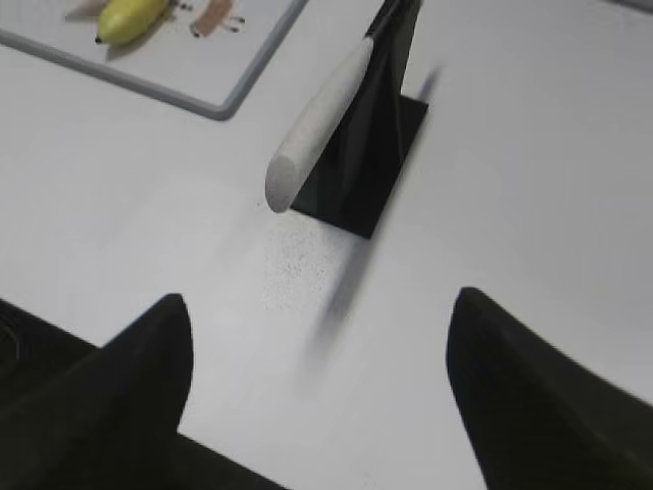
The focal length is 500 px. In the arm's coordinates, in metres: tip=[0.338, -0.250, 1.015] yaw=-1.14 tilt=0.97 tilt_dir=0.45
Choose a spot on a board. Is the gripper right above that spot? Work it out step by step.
Board: at (191, 70)
Where the gripper would land: (328, 455)
Error right in the image ~ -0.128 m
Error up in the image ~ 0.339 m
Image right, in the arm's axes = (cos(yaw), sin(yaw)) = (cos(-1.14), sin(-1.14)) = (0.418, -0.909)
Image up, in the arm's axes = (-sin(yaw), cos(yaw)) = (0.909, 0.418)
Move = error right * image right + error up * image up = -0.128 * (0.418, -0.909) + 0.339 * (0.909, 0.418) = (0.255, 0.258) m
New position = tip + move = (0.338, -0.250) + (0.255, 0.258) = (0.593, 0.008) m
Distance to move = sqrt(0.255**2 + 0.258**2) = 0.363 m
Lined up (within 0.02 m)? 0.363 >= 0.02, so no
